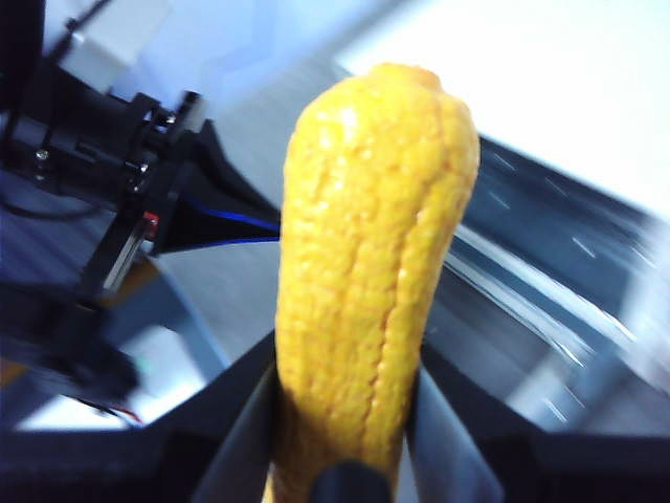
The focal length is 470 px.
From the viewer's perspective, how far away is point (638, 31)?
35.2 cm

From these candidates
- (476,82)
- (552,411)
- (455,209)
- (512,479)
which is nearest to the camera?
(512,479)

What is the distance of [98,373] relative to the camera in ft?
1.47

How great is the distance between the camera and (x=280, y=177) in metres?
0.69

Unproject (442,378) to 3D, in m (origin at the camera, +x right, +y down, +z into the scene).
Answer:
(0.021, 0.027, 0.100)

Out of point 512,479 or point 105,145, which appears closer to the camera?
point 512,479

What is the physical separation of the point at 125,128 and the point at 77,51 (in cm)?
4.2

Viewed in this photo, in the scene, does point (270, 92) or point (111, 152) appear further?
point (270, 92)

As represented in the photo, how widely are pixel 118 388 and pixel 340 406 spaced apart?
0.47m

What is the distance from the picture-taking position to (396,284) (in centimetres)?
8.9

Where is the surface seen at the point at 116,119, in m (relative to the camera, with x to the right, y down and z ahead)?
(-0.121, -0.069, 0.253)

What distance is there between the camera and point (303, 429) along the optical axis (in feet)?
0.33

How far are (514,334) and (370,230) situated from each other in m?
0.41

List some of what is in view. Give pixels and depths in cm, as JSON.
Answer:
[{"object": "corn", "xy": [366, 272], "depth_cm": 8.7}]

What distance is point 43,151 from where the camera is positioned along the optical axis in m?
0.24

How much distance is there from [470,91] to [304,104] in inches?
18.31

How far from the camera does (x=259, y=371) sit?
0.332 ft

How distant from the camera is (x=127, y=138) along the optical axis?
251 millimetres
